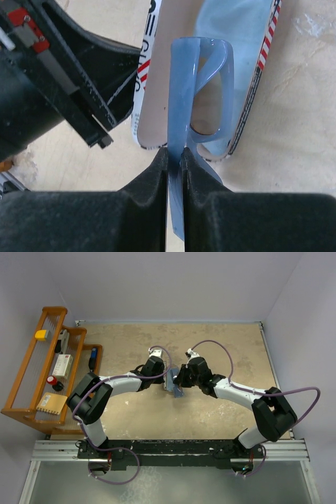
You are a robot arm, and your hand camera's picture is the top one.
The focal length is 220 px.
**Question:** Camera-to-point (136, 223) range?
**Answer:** 39 mm.

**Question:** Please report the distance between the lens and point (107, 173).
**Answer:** 317 mm.

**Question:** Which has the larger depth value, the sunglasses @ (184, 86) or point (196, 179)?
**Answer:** The sunglasses @ (184, 86).

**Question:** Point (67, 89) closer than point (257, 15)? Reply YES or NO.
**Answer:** YES.

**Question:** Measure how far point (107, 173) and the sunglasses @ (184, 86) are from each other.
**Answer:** 233 mm.

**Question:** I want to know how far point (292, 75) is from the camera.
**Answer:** 177 mm.

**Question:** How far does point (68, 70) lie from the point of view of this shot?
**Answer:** 127 mm.

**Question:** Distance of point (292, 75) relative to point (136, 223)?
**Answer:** 184 mm.

